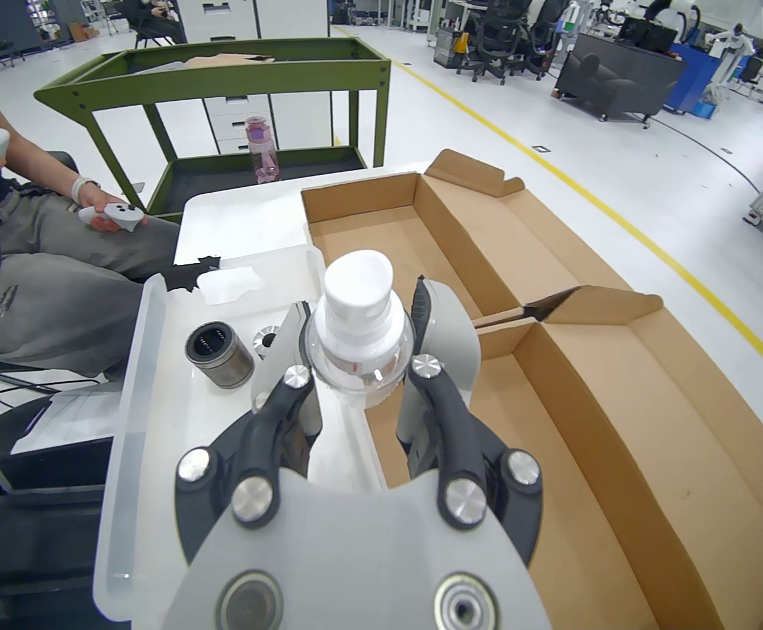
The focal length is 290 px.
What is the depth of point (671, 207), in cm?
170.5
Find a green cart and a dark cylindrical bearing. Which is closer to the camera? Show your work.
Green cart: at (237, 77), depth ≈ 54.4 cm
Dark cylindrical bearing: at (218, 353), depth ≈ 28.4 cm
Depths: 28.4 < 54.4
Closer to the camera: dark cylindrical bearing
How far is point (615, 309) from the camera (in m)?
0.348
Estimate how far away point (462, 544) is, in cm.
5.1
